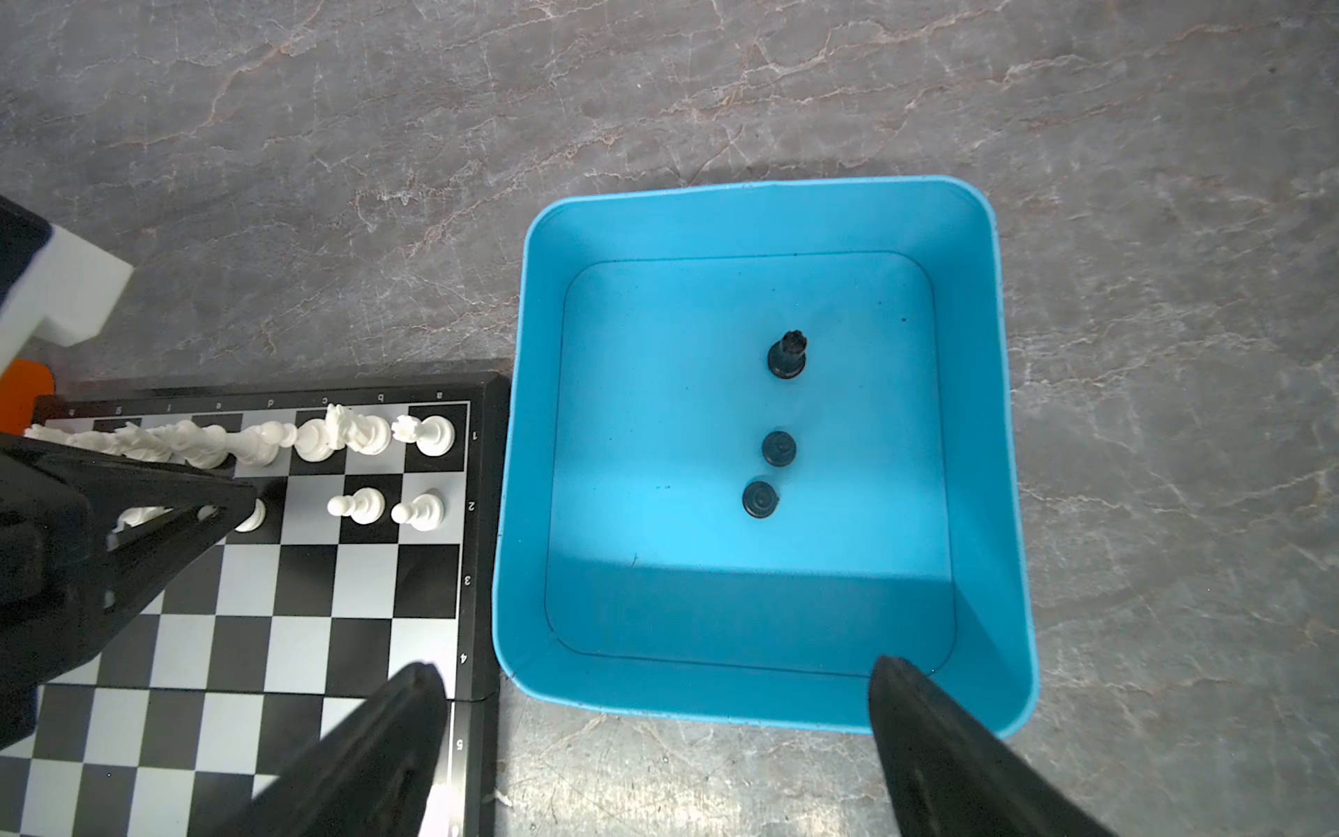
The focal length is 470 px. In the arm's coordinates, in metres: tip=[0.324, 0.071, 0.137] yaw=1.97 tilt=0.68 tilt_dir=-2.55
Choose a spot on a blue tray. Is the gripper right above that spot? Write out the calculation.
Blue tray: at (671, 605)
Spot straight below the gripper: (690, 589)
Offset right in the image ≈ -0.008 m
Offset up in the image ≈ -0.007 m
Image right, in the arm's axes = (cos(yaw), sin(yaw)) = (cos(1.97), sin(1.97)) = (-0.389, 0.921)
Image up, in the arm's axes = (-sin(yaw), cos(yaw)) = (-0.921, -0.389)
Move = offset right × image right + offset up × image up = -0.008 × (-0.389, 0.921) + (-0.007) × (-0.921, -0.389) = (0.010, -0.005) m
Target = tip + move = (0.324, 0.071) + (0.010, -0.005) = (0.334, 0.066) m
Distance to move = √(0.010² + (-0.005)²) = 0.011 m
Lined up (within 0.02 m)? 0.011 < 0.02, so yes
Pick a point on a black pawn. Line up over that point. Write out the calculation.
Black pawn: at (788, 350)
Spot straight below the gripper: (690, 589)
Offset right in the image ≈ 0.046 m
Offset up in the image ≈ 0.096 m
Image right, in the arm's axes = (cos(yaw), sin(yaw)) = (cos(1.97), sin(1.97)) = (-0.389, 0.921)
Image up, in the arm's axes = (-sin(yaw), cos(yaw)) = (-0.921, -0.389)
Move = offset right × image right + offset up × image up = 0.046 × (-0.389, 0.921) + 0.096 × (-0.921, -0.389) = (-0.106, 0.005) m
Target = tip + move = (0.324, 0.071) + (-0.106, 0.005) = (0.218, 0.076) m
Distance to move = √((-0.106)² + 0.005²) = 0.106 m
Already lined up (within 0.02 m)? 0.106 ≥ 0.02, so no
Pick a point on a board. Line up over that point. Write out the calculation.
Board: at (318, 600)
Spot straight below the gripper: (690, 589)
Offset right in the image ≈ -0.176 m
Offset up in the image ≈ -0.006 m
Image right, in the arm's axes = (cos(yaw), sin(yaw)) = (cos(1.97), sin(1.97)) = (-0.389, 0.921)
Image up, in the arm's axes = (-sin(yaw), cos(yaw)) = (-0.921, -0.389)
Move = offset right × image right + offset up × image up = -0.176 × (-0.389, 0.921) + (-0.006) × (-0.921, -0.389) = (0.074, -0.160) m
Target = tip + move = (0.324, 0.071) + (0.074, -0.160) = (0.398, -0.089) m
Distance to move = √(0.074² + (-0.160)²) = 0.176 m
Already lined up (within 0.02 m)? 0.176 ≥ 0.02, so no
